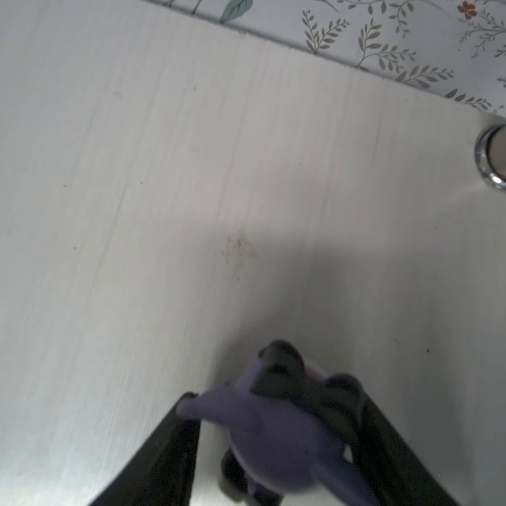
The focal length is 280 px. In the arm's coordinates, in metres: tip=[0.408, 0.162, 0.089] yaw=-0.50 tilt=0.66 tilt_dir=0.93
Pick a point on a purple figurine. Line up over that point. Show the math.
Purple figurine: at (289, 415)
Where the gripper would land: (273, 408)
Offset right in the picture ~ 0.002 m
Offset up in the picture ~ 0.007 m (measured in the arm's xy plane; from this camera angle, the point appears below the landing spot)
Picture right, in the arm's axes = (cos(yaw), sin(yaw)) = (cos(-0.50), sin(-0.50)) = (0.878, -0.479)
Picture up, in the arm's axes = (-sin(yaw), cos(yaw)) = (0.479, 0.878)
Move = offset right * picture right + offset up * picture up = 0.002 * (0.878, -0.479) + 0.007 * (0.479, 0.878) = (0.005, 0.005) m
Goal = tip + move = (0.408, 0.162) + (0.005, 0.005) = (0.413, 0.167) m
Distance to move = sqrt(0.005**2 + 0.005**2) = 0.007 m
Lined up before the move (within 0.02 m)? 0.007 < 0.02, so yes
